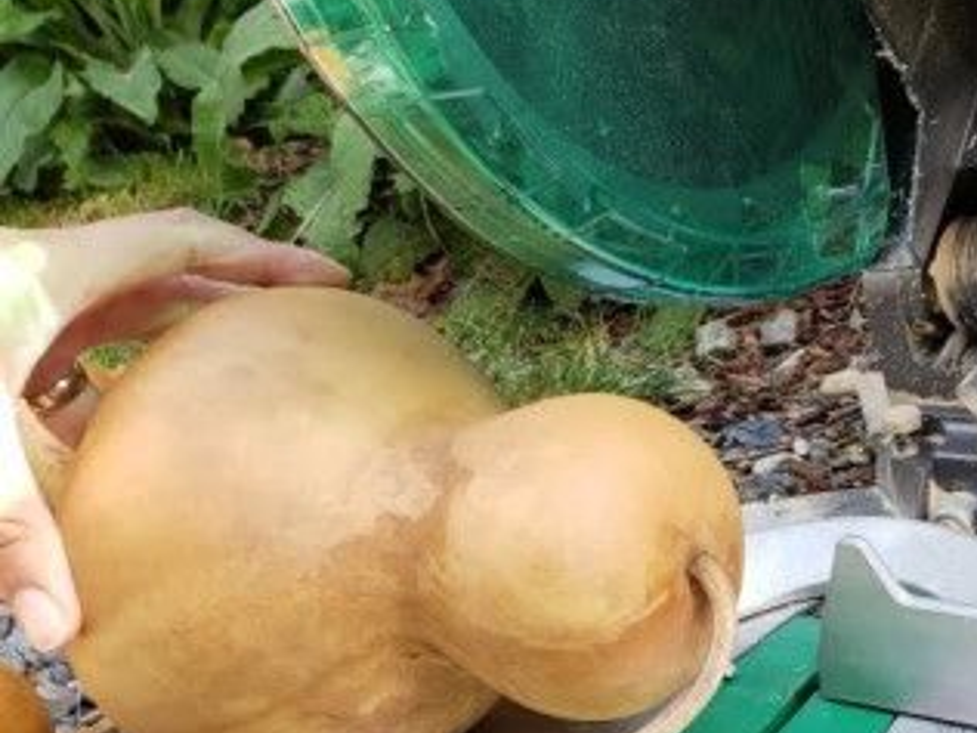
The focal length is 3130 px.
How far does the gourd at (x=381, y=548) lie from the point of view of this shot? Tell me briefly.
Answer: Depth: 93.7 cm.
